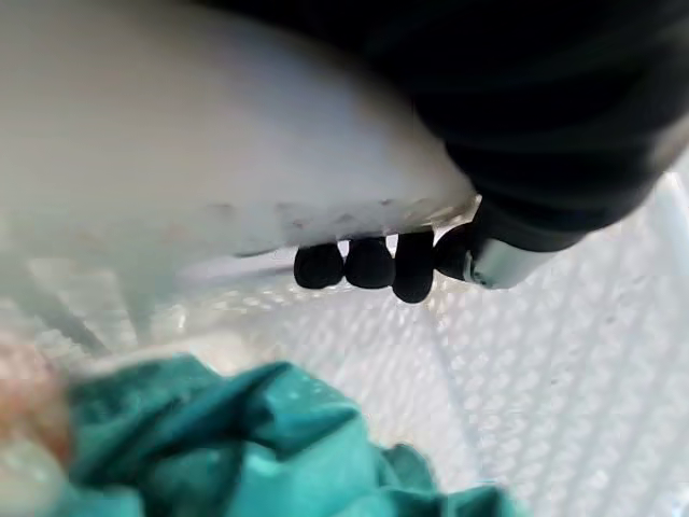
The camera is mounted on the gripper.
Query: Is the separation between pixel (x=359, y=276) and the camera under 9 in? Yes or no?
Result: yes
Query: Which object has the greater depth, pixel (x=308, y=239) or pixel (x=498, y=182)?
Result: pixel (x=308, y=239)
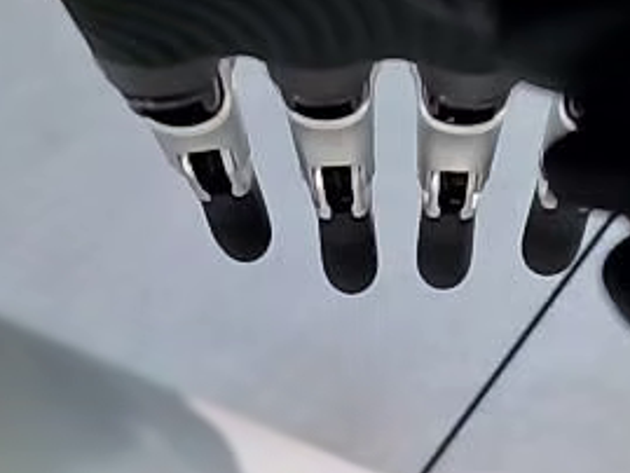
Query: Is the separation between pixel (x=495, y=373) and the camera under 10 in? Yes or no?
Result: no
